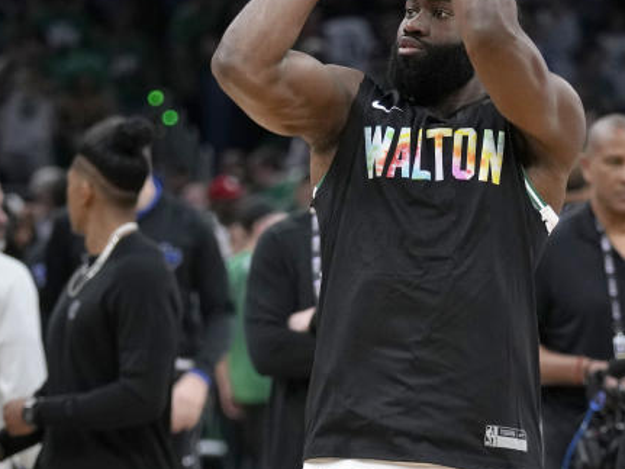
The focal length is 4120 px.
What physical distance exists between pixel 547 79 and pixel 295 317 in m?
5.35

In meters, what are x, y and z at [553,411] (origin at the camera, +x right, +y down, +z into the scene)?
(0.82, 0.60, 14.06)

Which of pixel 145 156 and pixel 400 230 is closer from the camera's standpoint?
pixel 400 230

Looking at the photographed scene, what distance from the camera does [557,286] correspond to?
46.4 ft

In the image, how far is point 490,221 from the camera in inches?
358

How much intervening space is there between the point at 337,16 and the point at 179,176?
9.48 m

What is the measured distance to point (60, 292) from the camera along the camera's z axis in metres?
15.7

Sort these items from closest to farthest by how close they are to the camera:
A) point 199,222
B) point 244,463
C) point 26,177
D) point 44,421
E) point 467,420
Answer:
1. point 467,420
2. point 44,421
3. point 199,222
4. point 244,463
5. point 26,177

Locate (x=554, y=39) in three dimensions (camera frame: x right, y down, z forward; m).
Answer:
(2.20, -1.76, 37.31)

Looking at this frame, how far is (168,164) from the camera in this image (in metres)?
31.4

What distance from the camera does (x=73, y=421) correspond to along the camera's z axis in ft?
41.4

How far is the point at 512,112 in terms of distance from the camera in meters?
8.94

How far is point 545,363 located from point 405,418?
4838 millimetres

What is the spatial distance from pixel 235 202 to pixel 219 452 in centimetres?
314

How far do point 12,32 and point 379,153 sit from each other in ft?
95.2

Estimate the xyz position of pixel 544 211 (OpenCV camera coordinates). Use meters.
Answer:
(0.53, -0.05, 9.35)

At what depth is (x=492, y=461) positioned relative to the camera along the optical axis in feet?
29.3

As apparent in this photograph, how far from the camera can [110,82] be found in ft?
123

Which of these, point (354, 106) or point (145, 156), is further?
point (145, 156)

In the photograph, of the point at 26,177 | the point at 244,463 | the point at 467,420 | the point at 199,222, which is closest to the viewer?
the point at 467,420

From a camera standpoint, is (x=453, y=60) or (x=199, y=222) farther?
(x=199, y=222)

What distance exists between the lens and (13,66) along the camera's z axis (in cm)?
3619

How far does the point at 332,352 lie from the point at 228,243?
19.1 meters
